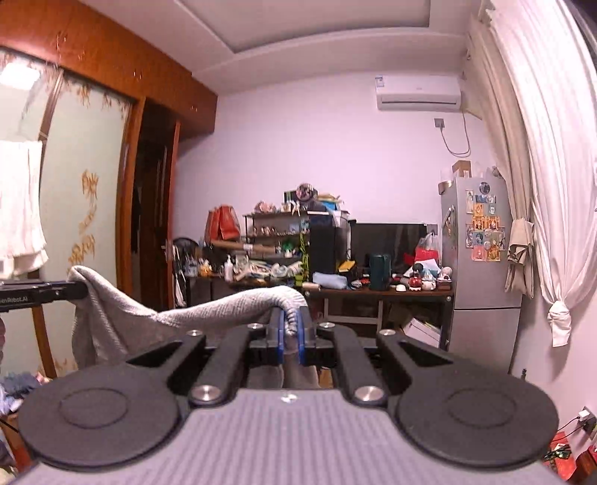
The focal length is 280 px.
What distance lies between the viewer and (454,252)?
155.4 centimetres

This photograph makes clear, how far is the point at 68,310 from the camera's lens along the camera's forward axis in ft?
4.424

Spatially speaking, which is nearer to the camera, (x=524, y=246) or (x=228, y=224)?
(x=524, y=246)

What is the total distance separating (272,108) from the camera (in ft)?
8.301

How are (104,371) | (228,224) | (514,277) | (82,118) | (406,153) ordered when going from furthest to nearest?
(228,224), (406,153), (82,118), (514,277), (104,371)

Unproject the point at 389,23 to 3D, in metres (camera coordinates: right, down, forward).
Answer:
(0.826, -1.803, 1.604)

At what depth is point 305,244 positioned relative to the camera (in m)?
2.180

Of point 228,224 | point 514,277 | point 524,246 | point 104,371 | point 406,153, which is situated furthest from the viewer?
point 228,224

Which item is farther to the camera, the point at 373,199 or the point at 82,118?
the point at 373,199

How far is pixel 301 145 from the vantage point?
7.894 ft

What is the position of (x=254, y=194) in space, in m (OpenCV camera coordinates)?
(-0.309, -0.465, 2.523)

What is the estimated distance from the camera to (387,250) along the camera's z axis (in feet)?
6.834

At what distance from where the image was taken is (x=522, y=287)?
1171 millimetres

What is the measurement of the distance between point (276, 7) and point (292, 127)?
116.3 cm

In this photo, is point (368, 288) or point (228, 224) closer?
point (368, 288)

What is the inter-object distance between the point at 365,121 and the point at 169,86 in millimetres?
1813

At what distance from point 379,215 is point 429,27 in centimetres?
171.3

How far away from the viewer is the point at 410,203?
2086mm

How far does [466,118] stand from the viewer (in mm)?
1931

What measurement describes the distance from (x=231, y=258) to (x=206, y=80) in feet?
6.155

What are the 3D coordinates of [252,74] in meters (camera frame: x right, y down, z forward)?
(-0.358, -1.712, 2.392)

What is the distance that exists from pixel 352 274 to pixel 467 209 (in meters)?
0.898

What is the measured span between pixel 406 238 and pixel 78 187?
8.008 ft
